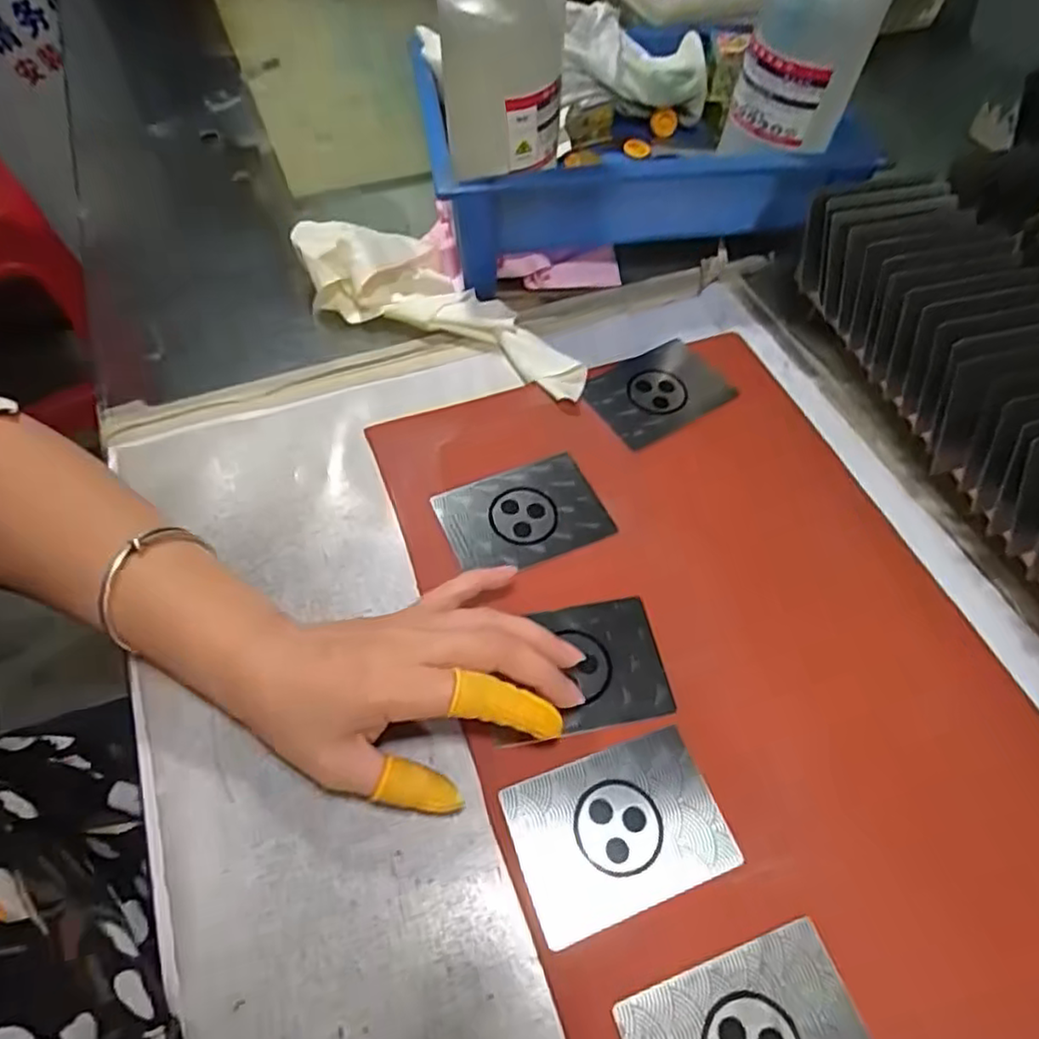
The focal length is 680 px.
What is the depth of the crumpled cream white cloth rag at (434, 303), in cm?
45.3
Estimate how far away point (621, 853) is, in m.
0.286
